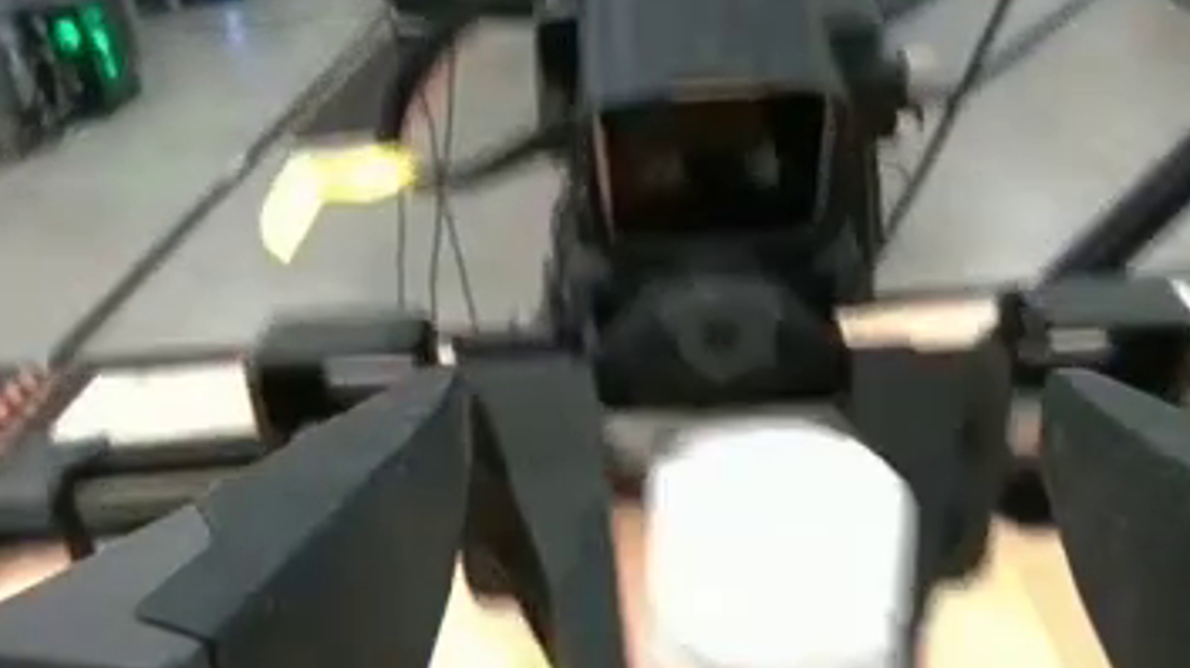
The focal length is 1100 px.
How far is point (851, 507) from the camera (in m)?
0.134
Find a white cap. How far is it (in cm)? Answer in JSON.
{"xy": [780, 501], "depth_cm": 13.5}
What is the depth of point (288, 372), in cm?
20.8
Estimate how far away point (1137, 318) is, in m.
0.213
